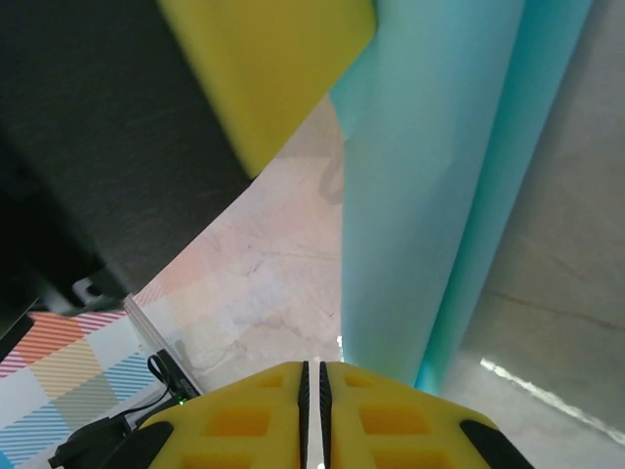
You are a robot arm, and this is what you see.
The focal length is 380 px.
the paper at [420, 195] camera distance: 7.6 cm.
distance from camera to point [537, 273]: 7.1 cm.
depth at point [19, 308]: 7.5 cm.
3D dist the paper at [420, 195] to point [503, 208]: 1.5 cm.
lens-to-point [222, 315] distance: 23.8 cm.
